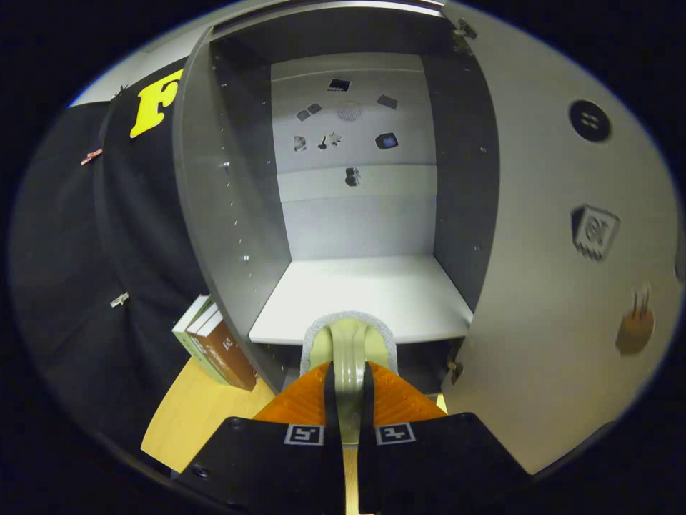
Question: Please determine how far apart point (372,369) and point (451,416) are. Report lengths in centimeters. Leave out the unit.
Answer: 6.8

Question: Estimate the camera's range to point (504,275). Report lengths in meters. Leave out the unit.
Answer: 0.208

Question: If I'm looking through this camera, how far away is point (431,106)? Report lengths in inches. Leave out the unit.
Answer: 14.4

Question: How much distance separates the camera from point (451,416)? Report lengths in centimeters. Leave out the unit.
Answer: 6.4

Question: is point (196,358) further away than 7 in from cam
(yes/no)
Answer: yes

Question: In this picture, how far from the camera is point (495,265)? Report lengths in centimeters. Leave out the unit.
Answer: 22.7

